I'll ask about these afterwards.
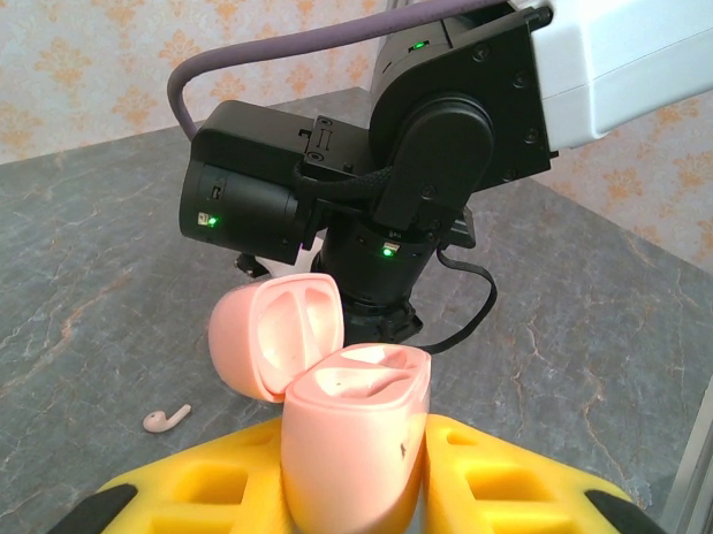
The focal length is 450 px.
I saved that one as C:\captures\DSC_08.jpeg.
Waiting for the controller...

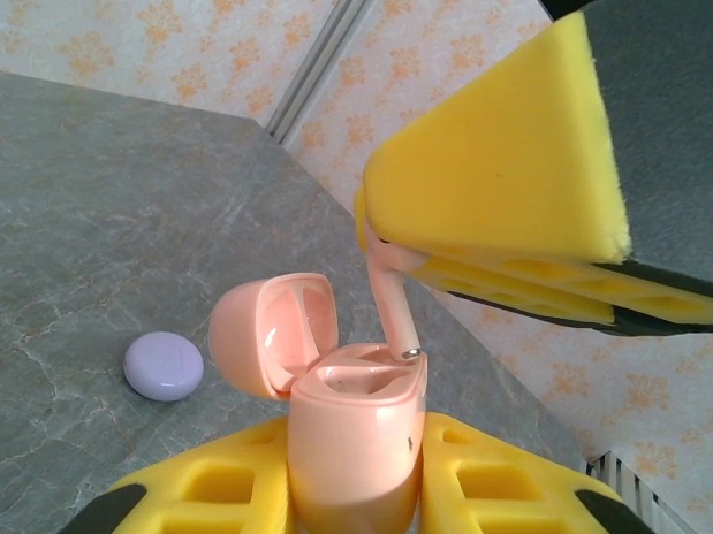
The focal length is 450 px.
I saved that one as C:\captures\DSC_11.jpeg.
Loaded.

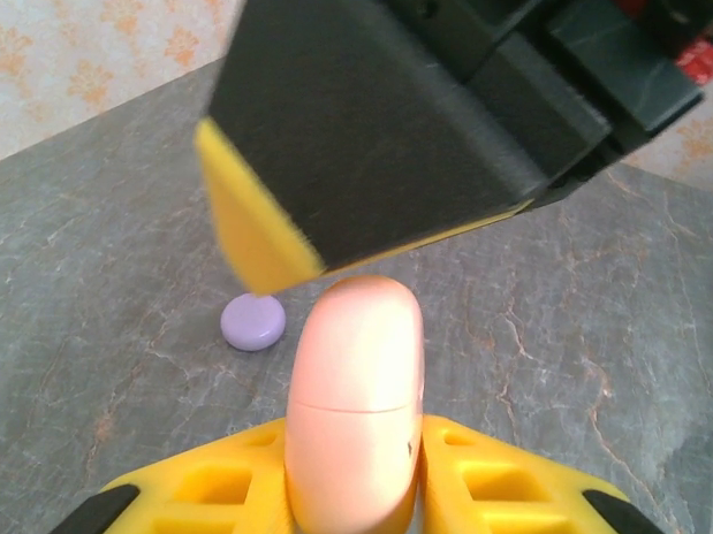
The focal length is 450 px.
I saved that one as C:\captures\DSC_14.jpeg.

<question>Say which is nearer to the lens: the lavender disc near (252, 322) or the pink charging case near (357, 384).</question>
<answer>The pink charging case</answer>
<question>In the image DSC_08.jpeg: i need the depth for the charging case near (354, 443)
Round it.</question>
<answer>Around 6cm</answer>
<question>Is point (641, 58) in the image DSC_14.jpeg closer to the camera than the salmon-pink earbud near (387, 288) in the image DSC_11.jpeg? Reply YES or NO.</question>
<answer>YES</answer>
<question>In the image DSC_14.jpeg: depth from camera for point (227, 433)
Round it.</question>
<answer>Around 30cm</answer>
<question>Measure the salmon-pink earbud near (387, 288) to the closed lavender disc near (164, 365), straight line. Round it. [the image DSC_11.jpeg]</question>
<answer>Around 24cm</answer>
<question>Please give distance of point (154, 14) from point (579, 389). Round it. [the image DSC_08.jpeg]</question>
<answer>Around 64cm</answer>
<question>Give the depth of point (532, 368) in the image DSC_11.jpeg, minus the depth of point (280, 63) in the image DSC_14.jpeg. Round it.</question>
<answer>59cm</answer>
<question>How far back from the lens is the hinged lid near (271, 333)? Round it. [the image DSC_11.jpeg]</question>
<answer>Around 8cm</answer>
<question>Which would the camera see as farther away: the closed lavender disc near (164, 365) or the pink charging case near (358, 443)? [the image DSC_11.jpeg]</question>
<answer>The closed lavender disc</answer>
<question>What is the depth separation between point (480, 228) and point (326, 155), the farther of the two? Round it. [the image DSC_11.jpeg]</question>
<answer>Around 72cm</answer>
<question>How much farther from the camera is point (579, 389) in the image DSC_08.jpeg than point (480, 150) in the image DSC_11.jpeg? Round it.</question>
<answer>35cm</answer>
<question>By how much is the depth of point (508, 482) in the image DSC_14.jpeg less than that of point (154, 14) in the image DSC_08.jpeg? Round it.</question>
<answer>48cm</answer>
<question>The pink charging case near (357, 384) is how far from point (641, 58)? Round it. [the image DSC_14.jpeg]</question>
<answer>Around 6cm</answer>
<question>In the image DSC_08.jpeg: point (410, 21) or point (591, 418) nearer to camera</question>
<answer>Point (410, 21)</answer>
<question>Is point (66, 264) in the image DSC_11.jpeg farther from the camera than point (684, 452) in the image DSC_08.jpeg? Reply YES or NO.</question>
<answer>NO</answer>
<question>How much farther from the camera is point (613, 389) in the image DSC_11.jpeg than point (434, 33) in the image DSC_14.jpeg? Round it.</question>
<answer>55cm</answer>
